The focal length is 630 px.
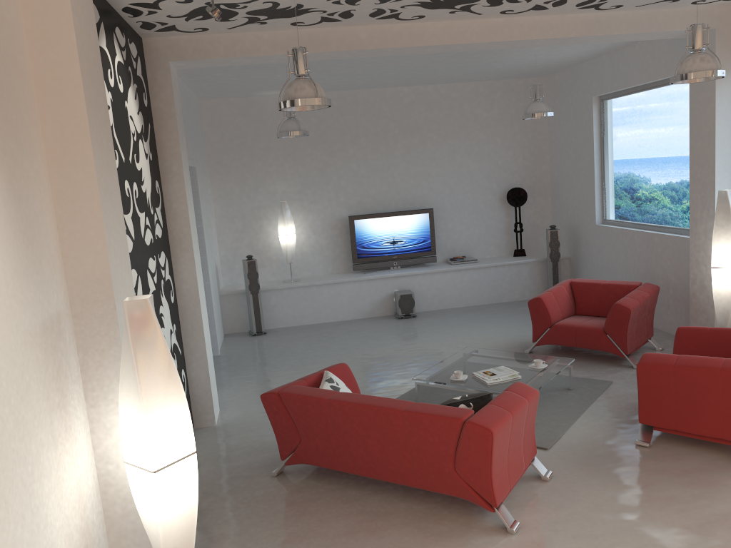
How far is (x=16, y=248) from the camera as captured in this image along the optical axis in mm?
2387

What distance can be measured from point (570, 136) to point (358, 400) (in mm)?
6951

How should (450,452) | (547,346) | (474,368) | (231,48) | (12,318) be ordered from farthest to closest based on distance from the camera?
(547,346) → (474,368) → (231,48) → (450,452) → (12,318)

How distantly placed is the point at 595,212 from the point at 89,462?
26.0 ft

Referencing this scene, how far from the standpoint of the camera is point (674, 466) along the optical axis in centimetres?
447

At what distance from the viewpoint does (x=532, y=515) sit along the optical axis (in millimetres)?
4004

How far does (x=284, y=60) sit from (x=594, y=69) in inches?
195

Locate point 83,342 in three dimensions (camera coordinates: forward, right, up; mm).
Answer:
(2931, -1307, -316)

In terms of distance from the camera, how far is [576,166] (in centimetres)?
956

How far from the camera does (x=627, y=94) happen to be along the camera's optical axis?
27.0 ft

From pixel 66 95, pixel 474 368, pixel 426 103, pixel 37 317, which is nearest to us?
pixel 37 317

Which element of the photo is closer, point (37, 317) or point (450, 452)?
point (37, 317)

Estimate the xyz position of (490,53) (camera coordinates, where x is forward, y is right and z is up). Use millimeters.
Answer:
(7562, 1497, 2639)

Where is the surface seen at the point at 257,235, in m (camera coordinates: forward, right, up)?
(9.98, -1.71, 0.61)

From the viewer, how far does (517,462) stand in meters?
4.20

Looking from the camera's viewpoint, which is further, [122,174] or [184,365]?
[184,365]

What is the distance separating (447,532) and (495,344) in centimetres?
411

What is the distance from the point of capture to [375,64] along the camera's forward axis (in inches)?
302

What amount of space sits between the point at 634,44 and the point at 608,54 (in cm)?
61

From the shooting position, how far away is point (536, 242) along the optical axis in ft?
34.9

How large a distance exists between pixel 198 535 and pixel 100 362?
1724 mm

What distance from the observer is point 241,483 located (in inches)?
187

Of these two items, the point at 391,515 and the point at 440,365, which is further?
the point at 440,365
